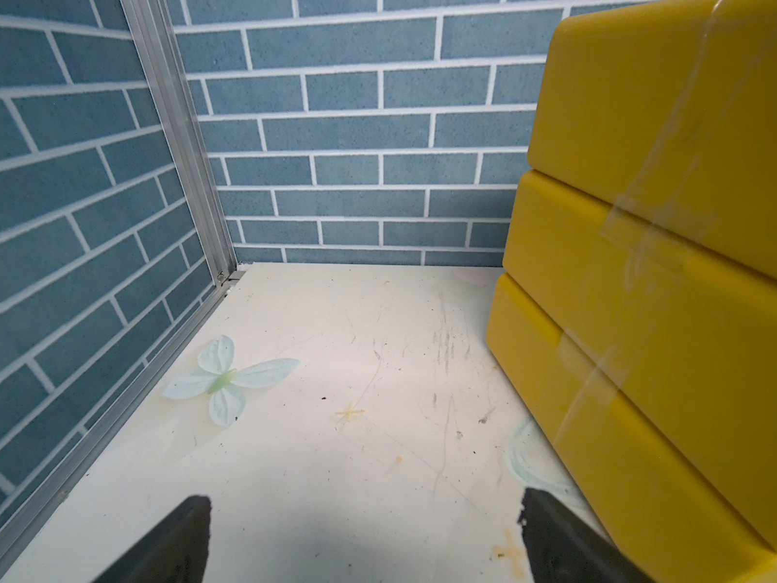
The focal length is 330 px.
Question: In the left-right direction, how far is the yellow plastic drawer at x=688, y=116 from the fingers?
(A) right by 123 mm (B) left by 123 mm
Answer: A

Question: Is the yellow plastic drawer at x=688, y=116 still farther away than 170 mm along the line the tool tip is pointing?
(A) Yes (B) No
Answer: B

Question: Operator here: in the gripper camera, should I jog up or down to aim at the yellow plastic drawer at x=688, y=116?
(A) down (B) up
Answer: B

